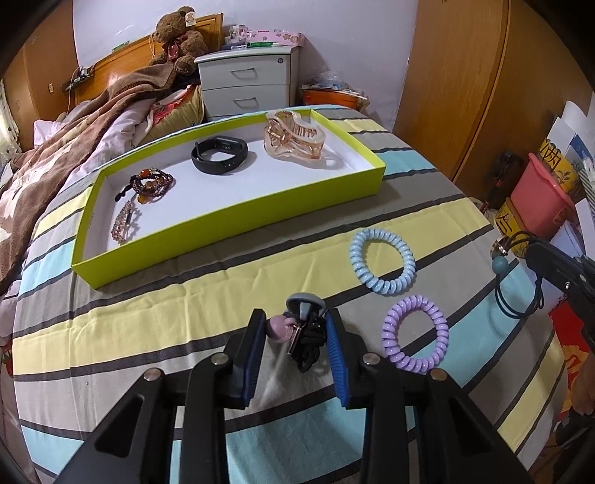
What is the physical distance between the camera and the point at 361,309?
142 mm

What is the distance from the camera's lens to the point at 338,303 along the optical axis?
14.4 cm

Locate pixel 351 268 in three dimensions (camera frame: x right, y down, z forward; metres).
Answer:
(0.041, 0.008, 0.159)

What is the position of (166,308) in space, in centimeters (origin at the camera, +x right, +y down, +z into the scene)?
(-8.7, 3.6, 13.6)

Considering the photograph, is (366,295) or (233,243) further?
(233,243)

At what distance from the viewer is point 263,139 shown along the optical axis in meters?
0.26

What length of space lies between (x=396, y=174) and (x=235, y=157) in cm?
17.6

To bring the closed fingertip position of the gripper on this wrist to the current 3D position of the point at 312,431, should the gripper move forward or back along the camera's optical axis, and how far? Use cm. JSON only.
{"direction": "back", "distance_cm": 3.2}

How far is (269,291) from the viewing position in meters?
0.15

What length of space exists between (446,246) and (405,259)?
0.181ft

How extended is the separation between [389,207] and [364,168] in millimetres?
48

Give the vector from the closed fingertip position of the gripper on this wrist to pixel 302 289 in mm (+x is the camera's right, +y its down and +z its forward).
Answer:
(6, -13, 18)

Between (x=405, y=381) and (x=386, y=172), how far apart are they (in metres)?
0.22

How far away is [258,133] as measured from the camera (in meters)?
0.25

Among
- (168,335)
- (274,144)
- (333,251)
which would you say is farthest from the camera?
(274,144)

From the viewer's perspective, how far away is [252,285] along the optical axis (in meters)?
0.15

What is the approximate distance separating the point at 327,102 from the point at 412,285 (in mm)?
1148

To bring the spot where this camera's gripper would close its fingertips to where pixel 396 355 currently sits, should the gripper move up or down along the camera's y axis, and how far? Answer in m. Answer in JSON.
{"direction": "down", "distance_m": 0.024}

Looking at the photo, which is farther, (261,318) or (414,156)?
(414,156)

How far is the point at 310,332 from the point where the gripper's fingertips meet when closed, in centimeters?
2.4

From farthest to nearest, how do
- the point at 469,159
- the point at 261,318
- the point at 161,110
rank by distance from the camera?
the point at 161,110, the point at 469,159, the point at 261,318

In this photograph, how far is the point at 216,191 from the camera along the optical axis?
0.653ft

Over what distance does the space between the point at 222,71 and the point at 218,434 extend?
105.6 cm

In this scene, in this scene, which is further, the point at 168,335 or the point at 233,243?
the point at 233,243

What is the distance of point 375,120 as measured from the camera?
1.21 meters

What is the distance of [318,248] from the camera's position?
0.552 ft

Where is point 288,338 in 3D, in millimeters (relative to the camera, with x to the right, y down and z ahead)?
(-3, 41, 110)
